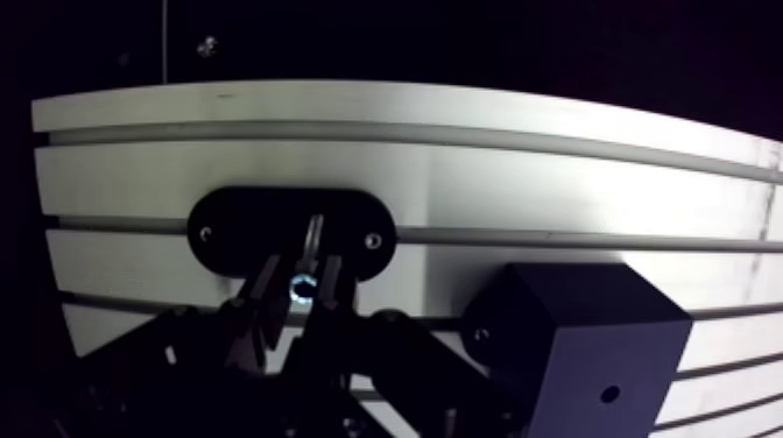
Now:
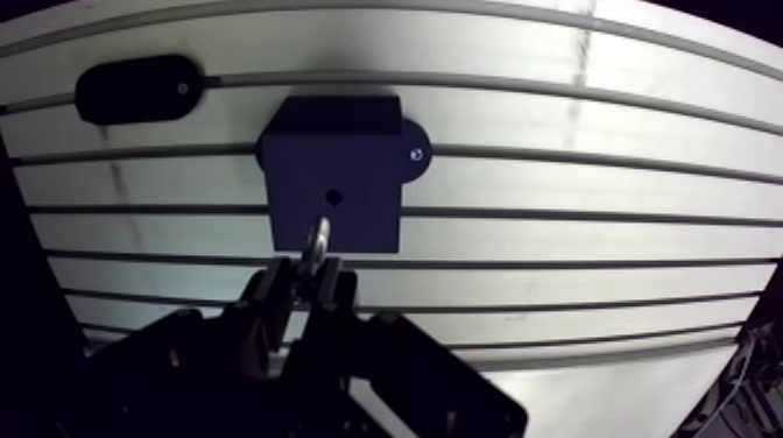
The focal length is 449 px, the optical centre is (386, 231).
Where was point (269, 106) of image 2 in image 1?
[483, 273]
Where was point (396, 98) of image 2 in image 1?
[625, 265]
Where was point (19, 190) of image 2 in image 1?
[69, 334]
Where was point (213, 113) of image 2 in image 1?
[405, 276]
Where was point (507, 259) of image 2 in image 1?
[674, 418]
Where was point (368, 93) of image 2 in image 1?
[596, 260]
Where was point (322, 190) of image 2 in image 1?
[599, 387]
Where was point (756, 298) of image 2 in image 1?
out of view
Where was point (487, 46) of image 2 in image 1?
[703, 205]
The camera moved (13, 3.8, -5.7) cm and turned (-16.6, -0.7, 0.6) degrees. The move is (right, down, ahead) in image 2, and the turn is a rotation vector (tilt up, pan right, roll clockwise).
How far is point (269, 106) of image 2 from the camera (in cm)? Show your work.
Match in image 1: (483, 273)
Lens distortion: small
With the camera's turn undone = (483, 273) rotated by (16.6, 0.7, -0.6) degrees = (490, 140)
Shift in x = 490 - 269 = 221 px
Pixels from centre = 490 - 386 = 104 px
Depth = (focal length * move right - pixels from centre * move ahead) / shift = (449 * 13 - 104 * (-5.7)) / 221 = (5837 - (-592.8)) / 221 = 6429.8 / 221 = 29.1 cm
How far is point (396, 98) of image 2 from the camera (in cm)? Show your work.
Match in image 1: (625, 265)
Lens distortion: too large to triangulate
Depth ~ 27.3 cm
